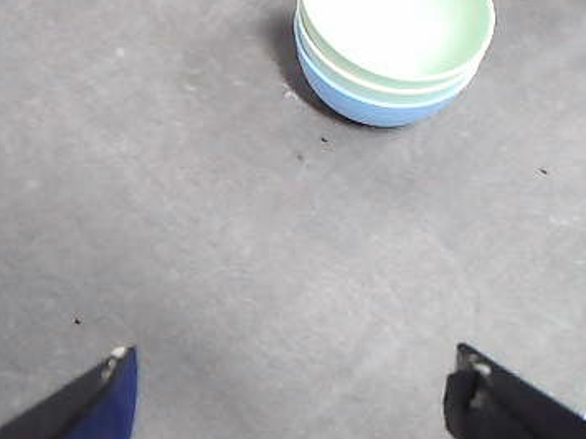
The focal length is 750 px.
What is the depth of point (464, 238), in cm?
52.8
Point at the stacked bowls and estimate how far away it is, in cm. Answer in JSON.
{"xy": [396, 25], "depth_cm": 57.0}
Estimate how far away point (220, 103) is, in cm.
56.3
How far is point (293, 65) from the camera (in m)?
0.59
